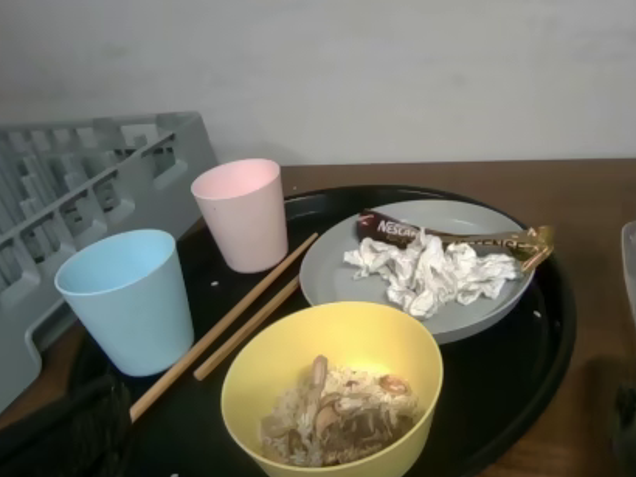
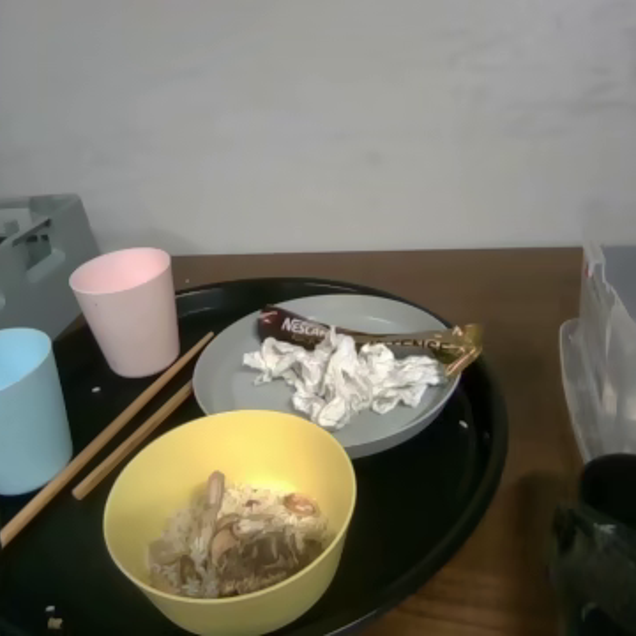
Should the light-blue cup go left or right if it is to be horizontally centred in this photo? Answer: right
